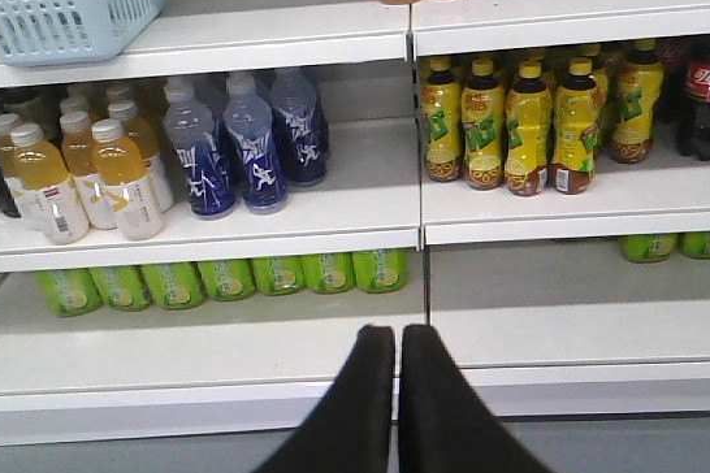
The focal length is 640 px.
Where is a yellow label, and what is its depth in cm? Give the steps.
Pixel: (576, 109)
Opposite edges: (555, 129), (596, 130)
Size in the image = sqrt((596 - 555)**2 + (130 - 129)**2) = 41 px
Physical size ~ 5.7 cm
Distance = focal length * physical size / size in the image = 640 * 5.7 / 41 = 89.0 cm
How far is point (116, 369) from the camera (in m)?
1.023
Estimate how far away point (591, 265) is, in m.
1.254
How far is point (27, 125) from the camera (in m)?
0.883
